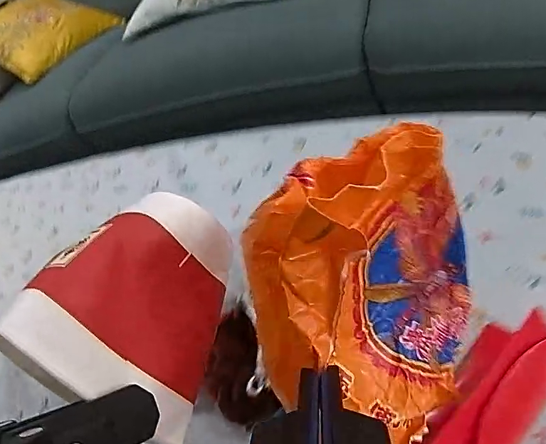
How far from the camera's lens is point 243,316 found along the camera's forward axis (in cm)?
24.8

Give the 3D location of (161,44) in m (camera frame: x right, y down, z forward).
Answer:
(-0.250, -0.391, 0.896)

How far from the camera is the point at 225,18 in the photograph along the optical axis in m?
0.86

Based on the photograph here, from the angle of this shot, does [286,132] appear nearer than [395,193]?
No

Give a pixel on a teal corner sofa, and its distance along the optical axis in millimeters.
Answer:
(460, 31), 646 millimeters

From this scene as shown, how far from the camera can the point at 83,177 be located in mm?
500

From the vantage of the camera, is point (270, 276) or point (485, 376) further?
point (485, 376)

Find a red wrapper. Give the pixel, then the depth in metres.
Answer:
(502, 401), 0.159 metres

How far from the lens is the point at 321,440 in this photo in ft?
0.29

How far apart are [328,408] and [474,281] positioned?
0.616 feet

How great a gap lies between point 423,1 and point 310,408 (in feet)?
2.56

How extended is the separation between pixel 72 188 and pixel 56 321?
1.346 ft

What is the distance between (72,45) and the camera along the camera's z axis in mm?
1173

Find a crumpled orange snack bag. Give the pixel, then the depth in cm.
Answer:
[360,280], 12.6 cm

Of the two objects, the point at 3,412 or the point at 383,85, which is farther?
the point at 383,85

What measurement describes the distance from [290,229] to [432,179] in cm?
4.9

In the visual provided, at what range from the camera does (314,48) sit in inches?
29.53

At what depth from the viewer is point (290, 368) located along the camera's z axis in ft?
0.41

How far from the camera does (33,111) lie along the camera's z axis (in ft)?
3.34

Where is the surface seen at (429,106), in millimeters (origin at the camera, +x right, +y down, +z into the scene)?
(280, -217, 755)
